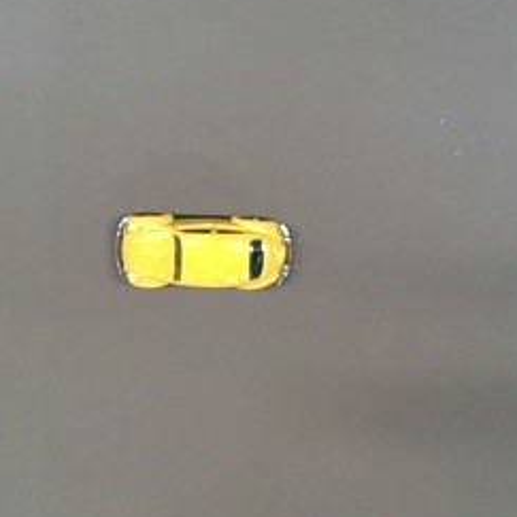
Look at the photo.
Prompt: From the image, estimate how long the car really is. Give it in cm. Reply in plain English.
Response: The real-world length of the car comes to approximately 11.0 centimetres.

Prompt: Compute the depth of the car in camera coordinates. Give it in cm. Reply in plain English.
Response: From where the picture was taken, the car is about 51.0 centimetres away.

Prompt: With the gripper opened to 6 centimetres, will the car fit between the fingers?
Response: yes

